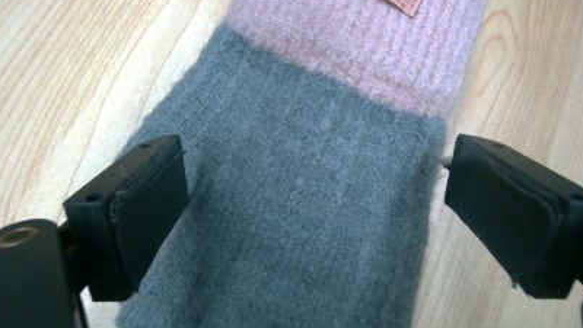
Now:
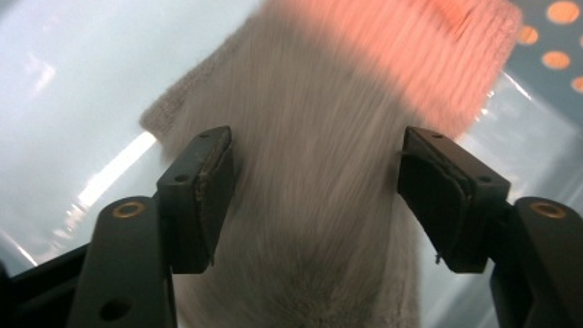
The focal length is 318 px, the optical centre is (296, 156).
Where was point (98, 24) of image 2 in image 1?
out of view
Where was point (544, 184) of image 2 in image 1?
out of view
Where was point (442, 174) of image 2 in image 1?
on the gripper
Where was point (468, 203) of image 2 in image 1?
on the gripper
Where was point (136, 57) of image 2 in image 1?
out of view
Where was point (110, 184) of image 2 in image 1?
out of view
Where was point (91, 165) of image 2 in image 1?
out of view
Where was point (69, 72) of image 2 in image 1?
out of view
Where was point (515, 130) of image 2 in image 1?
out of view
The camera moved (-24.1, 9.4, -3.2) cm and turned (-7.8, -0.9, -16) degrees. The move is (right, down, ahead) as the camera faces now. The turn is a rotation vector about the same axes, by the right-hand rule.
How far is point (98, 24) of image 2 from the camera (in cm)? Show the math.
Same point in image 1: out of view, so can't triangulate
Depth by eye ≈ 13.6 cm
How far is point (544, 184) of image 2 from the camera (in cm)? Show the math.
Same point in image 1: out of view, so can't triangulate
Depth by eye ≈ 14.1 cm
